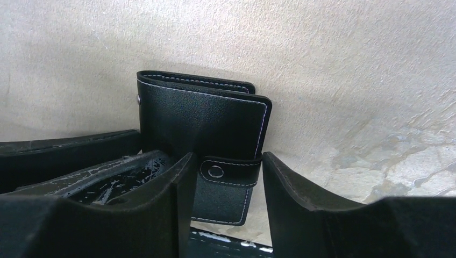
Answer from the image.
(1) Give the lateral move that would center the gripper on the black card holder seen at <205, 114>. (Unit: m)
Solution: left 0.014 meters
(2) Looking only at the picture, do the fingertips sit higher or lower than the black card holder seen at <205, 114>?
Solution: lower
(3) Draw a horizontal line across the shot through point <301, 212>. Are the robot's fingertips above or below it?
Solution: above
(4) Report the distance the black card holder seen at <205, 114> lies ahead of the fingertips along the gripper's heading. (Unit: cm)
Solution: 1.0 centimeters
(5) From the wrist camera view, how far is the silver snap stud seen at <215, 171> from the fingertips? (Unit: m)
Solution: 0.013 meters
